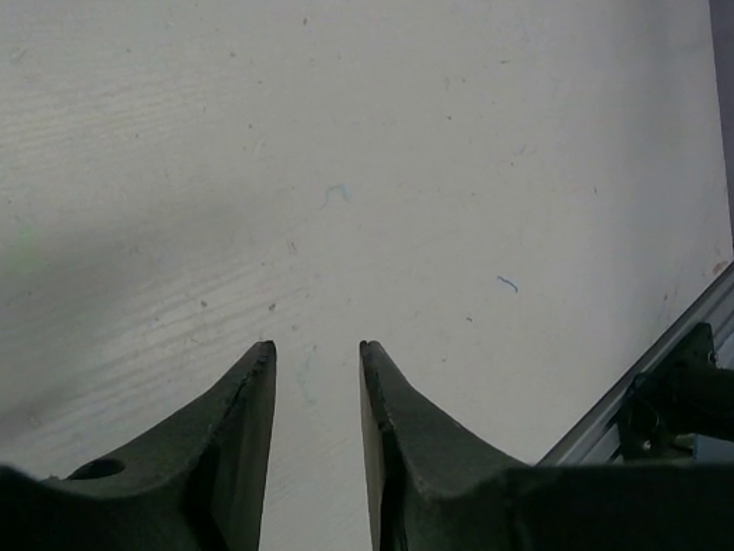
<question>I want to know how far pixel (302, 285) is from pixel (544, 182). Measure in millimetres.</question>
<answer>~215 mm.</answer>
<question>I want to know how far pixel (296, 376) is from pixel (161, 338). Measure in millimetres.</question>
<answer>~68 mm.</answer>
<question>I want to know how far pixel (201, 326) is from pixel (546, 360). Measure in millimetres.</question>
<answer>~267 mm.</answer>
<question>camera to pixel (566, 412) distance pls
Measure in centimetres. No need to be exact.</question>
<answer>~42 cm.</answer>
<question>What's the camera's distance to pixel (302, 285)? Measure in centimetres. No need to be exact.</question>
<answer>~26 cm.</answer>
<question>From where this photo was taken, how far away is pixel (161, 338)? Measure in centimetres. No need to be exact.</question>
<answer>~22 cm.</answer>
